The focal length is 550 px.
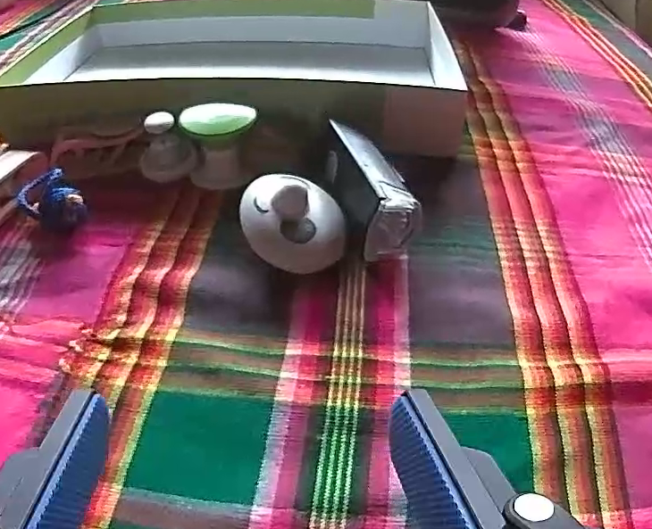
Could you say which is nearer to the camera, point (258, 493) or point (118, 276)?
point (258, 493)

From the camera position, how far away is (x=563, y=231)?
0.219 meters

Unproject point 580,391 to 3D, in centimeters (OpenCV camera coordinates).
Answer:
(8.3, 4.0, 16.0)

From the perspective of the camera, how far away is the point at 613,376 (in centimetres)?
16.4

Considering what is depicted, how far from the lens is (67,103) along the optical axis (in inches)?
9.47

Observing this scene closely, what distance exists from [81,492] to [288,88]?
0.619 feet

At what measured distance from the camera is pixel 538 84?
0.327 m

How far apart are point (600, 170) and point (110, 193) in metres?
0.239

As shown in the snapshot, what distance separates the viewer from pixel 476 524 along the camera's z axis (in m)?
0.076

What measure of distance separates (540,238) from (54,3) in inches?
21.37

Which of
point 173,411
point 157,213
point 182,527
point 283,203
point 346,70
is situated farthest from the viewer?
point 346,70

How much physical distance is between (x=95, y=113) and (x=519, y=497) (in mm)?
244

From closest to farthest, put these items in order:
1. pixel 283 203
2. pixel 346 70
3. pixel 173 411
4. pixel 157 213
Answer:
pixel 173 411 → pixel 283 203 → pixel 157 213 → pixel 346 70

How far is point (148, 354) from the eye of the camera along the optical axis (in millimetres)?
169

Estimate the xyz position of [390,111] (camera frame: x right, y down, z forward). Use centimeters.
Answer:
(3.0, -6.8, 23.8)

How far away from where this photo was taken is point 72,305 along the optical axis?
182 mm

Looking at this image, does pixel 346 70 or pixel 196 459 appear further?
pixel 346 70

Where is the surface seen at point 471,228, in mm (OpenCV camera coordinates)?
(59, -14, 218)

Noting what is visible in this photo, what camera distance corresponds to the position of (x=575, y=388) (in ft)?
0.527

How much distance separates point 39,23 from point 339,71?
320 millimetres

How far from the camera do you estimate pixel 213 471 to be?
0.460 feet

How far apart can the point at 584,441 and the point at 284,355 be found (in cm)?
9.8

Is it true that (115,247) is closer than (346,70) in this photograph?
Yes
